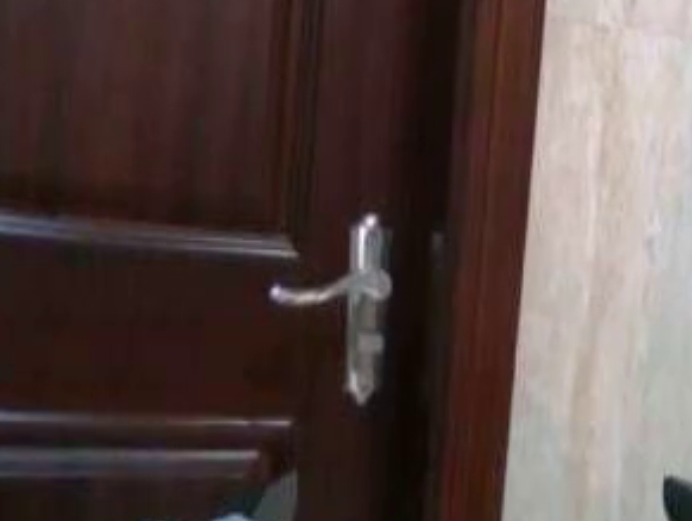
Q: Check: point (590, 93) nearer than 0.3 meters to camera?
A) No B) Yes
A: A) No
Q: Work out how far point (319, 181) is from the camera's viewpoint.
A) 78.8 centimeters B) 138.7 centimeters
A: A) 78.8 centimeters
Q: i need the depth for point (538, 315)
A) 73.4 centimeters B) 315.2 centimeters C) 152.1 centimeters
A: A) 73.4 centimeters
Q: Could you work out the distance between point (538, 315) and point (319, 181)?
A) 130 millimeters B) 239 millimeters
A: B) 239 millimeters
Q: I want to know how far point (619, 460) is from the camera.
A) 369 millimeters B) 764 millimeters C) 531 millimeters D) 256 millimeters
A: B) 764 millimeters
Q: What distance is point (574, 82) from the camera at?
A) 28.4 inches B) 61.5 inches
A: A) 28.4 inches
